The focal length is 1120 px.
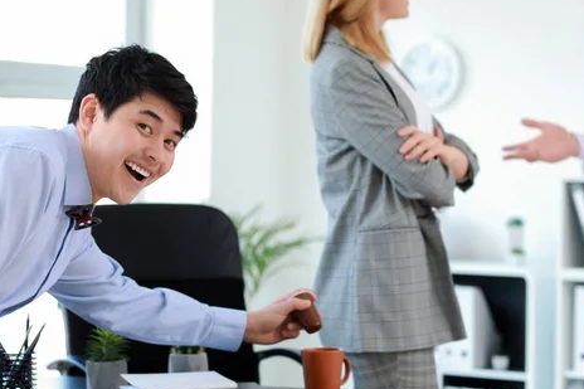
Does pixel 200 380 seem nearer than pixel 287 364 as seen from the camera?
Yes

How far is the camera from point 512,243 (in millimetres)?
4331

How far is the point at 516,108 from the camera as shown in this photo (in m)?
4.50

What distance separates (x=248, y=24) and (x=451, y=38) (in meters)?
0.85

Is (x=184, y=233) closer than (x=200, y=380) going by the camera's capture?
No

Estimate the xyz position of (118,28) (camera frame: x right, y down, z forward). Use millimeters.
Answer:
(-707, -678, 4571)

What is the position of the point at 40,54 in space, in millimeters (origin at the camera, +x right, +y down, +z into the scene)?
(-951, -529, 4238)

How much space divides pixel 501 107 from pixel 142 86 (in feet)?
9.49

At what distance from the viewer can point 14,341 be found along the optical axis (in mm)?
4120

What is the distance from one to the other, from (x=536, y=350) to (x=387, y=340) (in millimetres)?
1925

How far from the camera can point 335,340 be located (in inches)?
103

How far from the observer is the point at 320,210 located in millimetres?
4950

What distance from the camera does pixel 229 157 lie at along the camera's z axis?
15.2ft

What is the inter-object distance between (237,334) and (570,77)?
253 centimetres

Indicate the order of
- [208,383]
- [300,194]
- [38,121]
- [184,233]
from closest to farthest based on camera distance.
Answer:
[208,383] < [184,233] < [38,121] < [300,194]

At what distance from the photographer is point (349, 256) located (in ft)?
8.55

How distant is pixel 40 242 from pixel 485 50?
10.1 ft

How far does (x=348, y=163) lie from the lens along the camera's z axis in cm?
262

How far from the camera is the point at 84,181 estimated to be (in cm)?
186

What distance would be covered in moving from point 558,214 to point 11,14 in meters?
2.18

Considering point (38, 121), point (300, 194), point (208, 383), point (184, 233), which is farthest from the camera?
point (300, 194)

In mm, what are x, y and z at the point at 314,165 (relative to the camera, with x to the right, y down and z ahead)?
(97, -128, 4973)

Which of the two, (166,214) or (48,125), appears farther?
(48,125)
